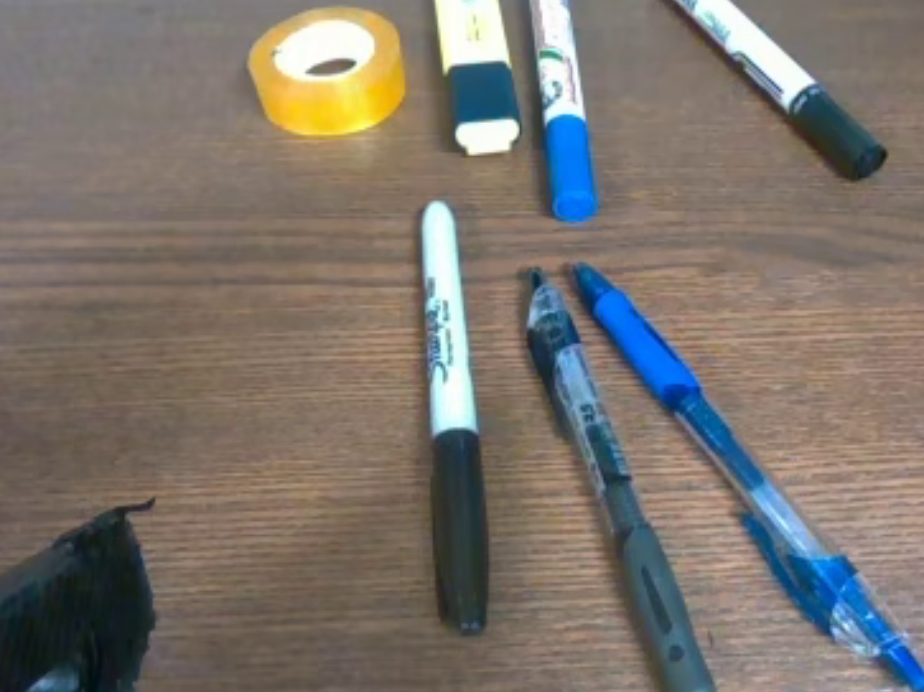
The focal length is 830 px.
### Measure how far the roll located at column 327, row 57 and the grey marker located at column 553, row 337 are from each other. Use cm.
14.7

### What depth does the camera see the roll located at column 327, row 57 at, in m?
0.309

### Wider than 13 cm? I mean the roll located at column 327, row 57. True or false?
false

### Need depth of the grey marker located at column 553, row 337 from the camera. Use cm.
23.9

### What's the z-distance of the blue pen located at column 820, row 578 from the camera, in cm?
19.8

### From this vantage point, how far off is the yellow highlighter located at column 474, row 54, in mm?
309

